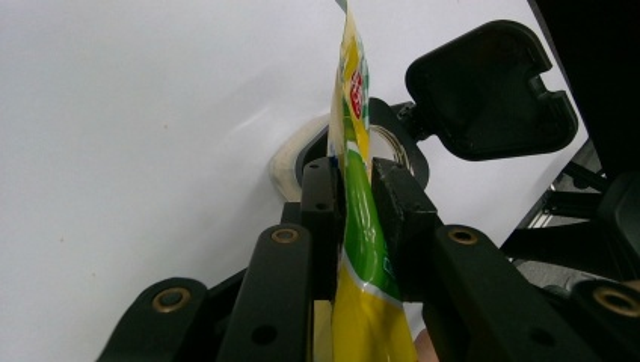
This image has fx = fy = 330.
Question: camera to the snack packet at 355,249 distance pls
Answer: ~8.1 centimetres

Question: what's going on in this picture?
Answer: a black gripper is holding a shiny yellow and green packet over a white surface. behind the packet is a round container with a black rim, and a black lid sticks out to its right. some dark furniture shows at the right edge.

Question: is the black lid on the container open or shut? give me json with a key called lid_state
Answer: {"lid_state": "open"}

